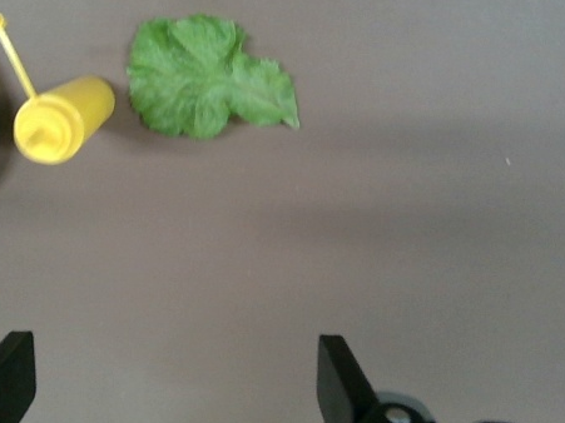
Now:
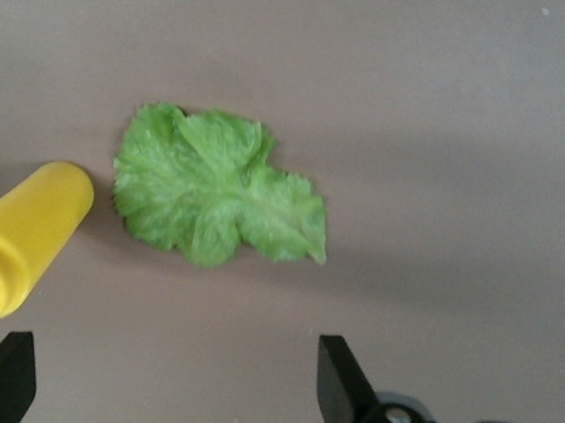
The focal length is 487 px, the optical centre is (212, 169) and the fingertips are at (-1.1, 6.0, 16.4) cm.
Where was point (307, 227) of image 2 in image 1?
[281, 101]
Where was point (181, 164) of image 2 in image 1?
[177, 63]
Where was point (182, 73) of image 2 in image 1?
out of view
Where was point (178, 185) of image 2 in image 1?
[178, 80]
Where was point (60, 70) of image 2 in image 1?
[77, 4]
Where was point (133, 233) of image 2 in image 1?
[148, 125]
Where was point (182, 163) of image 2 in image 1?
[178, 62]
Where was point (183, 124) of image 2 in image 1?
[175, 28]
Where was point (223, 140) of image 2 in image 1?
[206, 36]
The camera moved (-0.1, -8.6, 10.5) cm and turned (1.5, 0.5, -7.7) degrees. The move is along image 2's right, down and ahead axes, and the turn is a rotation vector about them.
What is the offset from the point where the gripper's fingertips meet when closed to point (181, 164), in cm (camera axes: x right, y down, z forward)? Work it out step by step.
Match in image 1: (177, 63)
Lens distortion: small
With the camera's turn undone = (177, 63) rotated by (-1.5, -0.5, 7.7) degrees = (187, 72)
Disparity in y = 72 - 164 = -92 px
Pixels from centre = 72 - 169 = -97 px
Depth = (focal length × move down - pixels from centre × move ahead) / disparity = (487 × (-8.6) - (-97) × 10.5) / (-92) = (-4188.2 - (-1018.5)) / (-92) = -3169.7 / (-92) = 34.5 cm
Right of the camera = (x - centre x) × depth / focal length = (181 - 212) × 34.5 / 487 = -2.2 cm
Down from the camera = (y - centre y) × depth / focal length = (164 - 169) × 34.5 / 487 = -0.4 cm
Offset = (right, down, depth) - fingertips = (-2.2, -0.4, 34.5) - (-1.1, 6.0, 16.4) = (-1.1, -6.4, 18.1) cm
Is that point where the fingertips would close? no
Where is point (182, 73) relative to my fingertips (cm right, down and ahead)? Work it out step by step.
Match in image 1: out of view, so can't triangulate
Depth by eye ≈ 33.6 cm
Right of the camera = (x - centre x) × depth / focal length = (182 - 212) × 33.6 / 487 = -2.1 cm
Down from the camera = (y - centre y) × depth / focal length = (73 - 169) × 33.6 / 487 = -6.6 cm
Offset = (right, down, depth) - fingertips = (-2.1, -6.6, 33.6) - (-1.1, 6.0, 16.4) = (-1.0, -12.6, 17.2) cm
Is that point where the fingertips would close? no
